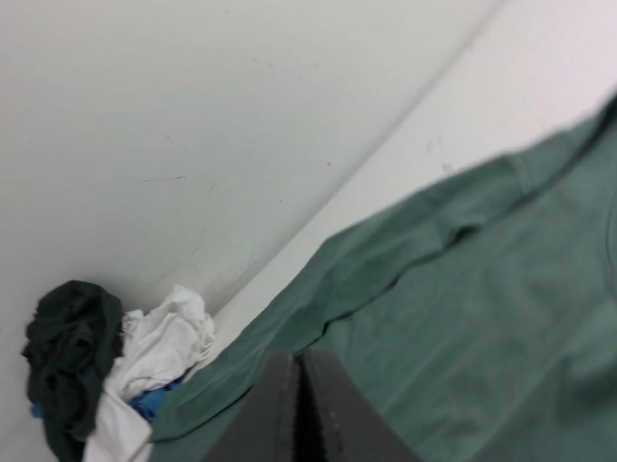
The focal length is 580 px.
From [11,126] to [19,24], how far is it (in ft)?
0.45

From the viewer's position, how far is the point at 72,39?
70.7 cm

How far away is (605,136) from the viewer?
392mm

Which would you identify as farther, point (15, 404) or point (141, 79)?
point (15, 404)

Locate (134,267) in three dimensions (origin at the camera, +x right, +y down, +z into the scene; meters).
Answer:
(-0.269, 0.057, 0.891)

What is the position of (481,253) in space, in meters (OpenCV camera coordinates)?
(0.129, 0.017, 0.443)

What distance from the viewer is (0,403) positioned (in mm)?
1018

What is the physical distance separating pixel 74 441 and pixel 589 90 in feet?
2.33

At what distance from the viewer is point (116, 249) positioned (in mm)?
872

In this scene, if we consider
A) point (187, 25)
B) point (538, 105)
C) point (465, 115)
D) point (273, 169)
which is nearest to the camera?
point (538, 105)

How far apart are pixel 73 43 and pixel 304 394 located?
28.52 inches

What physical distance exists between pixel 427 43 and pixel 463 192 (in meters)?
0.31

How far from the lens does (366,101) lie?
76.7 centimetres

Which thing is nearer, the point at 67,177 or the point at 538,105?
the point at 538,105

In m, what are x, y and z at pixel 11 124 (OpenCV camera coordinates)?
(-0.391, -0.141, 0.758)

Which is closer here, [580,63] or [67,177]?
[580,63]

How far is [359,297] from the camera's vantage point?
21.38 inches

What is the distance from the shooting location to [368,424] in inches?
3.36

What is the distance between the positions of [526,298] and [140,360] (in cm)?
58.3

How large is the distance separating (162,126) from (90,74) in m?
0.11

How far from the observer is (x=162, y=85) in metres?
0.74

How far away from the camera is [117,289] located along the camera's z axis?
2.989ft

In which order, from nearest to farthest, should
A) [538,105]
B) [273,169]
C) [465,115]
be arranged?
[538,105] → [465,115] → [273,169]
